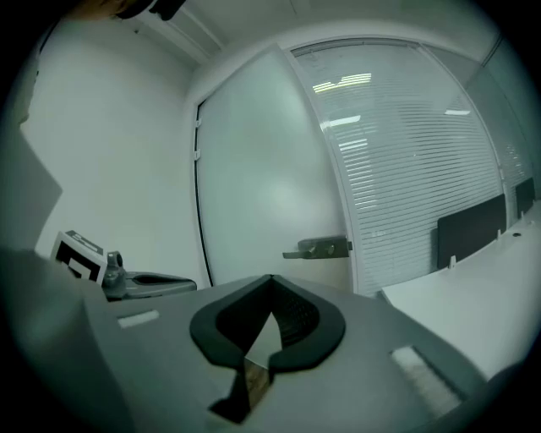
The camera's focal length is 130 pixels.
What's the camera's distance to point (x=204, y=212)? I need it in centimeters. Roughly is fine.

82 centimeters

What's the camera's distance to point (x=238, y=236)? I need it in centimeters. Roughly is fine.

70 centimeters

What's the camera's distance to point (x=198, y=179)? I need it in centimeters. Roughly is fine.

85 centimeters

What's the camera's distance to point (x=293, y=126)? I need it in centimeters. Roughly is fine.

57 centimeters

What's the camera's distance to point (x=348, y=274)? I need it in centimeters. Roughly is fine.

48 centimeters

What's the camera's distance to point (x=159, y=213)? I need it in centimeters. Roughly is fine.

70 centimeters

